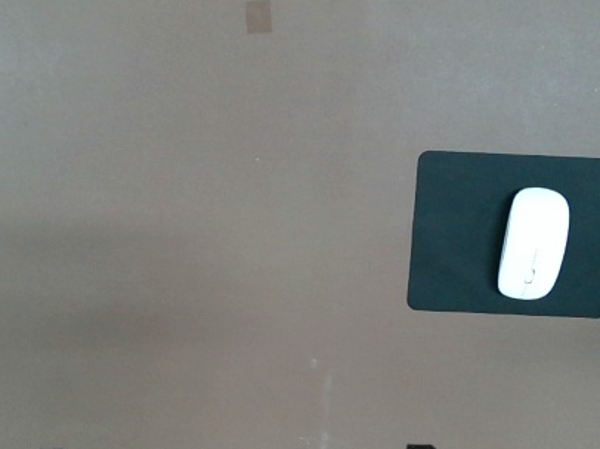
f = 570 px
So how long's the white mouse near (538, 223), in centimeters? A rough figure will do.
11
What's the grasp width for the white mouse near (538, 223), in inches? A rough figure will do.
2
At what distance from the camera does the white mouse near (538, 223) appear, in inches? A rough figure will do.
22
